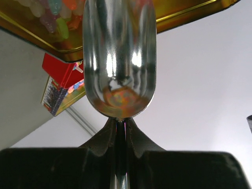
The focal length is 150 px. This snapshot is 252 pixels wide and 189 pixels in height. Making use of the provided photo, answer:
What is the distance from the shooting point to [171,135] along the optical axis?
617mm

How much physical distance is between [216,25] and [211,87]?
0.177 m

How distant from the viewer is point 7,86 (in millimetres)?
264

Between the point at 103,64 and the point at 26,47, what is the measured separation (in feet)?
0.588

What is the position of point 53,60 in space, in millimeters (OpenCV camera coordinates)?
(-128, -63, 272)

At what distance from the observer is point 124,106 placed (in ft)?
0.405

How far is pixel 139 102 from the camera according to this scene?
0.125 meters

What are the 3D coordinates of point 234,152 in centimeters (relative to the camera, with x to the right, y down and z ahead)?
(38.4, 20.0, 53.8)

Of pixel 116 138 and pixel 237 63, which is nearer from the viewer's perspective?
pixel 116 138

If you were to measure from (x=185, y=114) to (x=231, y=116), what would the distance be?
13.8 centimetres

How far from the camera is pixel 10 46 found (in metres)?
0.205

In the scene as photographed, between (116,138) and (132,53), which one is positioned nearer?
(116,138)

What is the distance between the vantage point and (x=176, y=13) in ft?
0.511

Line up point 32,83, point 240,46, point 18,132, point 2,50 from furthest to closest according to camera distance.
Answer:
point 18,132, point 240,46, point 32,83, point 2,50

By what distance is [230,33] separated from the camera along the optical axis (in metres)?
0.390

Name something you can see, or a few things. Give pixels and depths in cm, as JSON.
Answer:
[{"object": "polished steel scoop", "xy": [118, 59], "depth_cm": 11.7}]

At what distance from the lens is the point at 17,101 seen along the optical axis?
0.329 m

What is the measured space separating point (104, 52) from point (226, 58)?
425 mm
